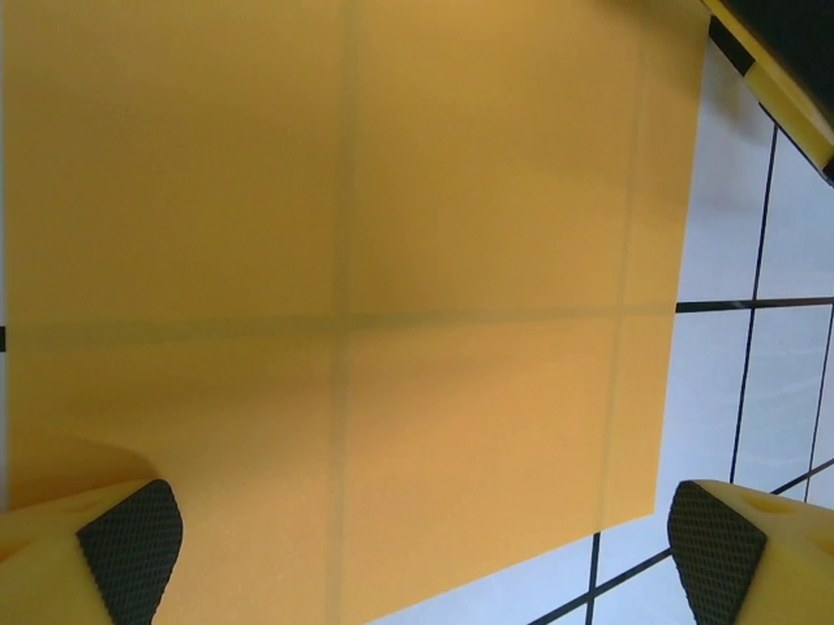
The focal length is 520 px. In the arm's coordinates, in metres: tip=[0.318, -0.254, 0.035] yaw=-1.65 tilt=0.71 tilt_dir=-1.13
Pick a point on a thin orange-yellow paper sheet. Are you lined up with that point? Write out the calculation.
Thin orange-yellow paper sheet: pixel (343, 261)
Going straight down, the gripper lands at: (349, 455)
Error right in the image ≈ -0.001 m
Error up in the image ≈ 0.043 m
Image right, in the arm's axes = (cos(yaw), sin(yaw)) = (cos(-1.65), sin(-1.65)) = (-0.079, -0.997)
Image up, in the arm's axes = (-sin(yaw), cos(yaw)) = (0.997, -0.079)
Move = error right × image right + error up × image up = -0.001 × (-0.079, -0.997) + 0.043 × (0.997, -0.079) = (0.043, -0.002) m
New position = tip + move = (0.318, -0.254) + (0.043, -0.002) = (0.361, -0.256) m
Length of the move = √(0.043² + (-0.002)²) = 0.043 m
Lined up (within 0.02 m)? 0.043 ≥ 0.02, so no
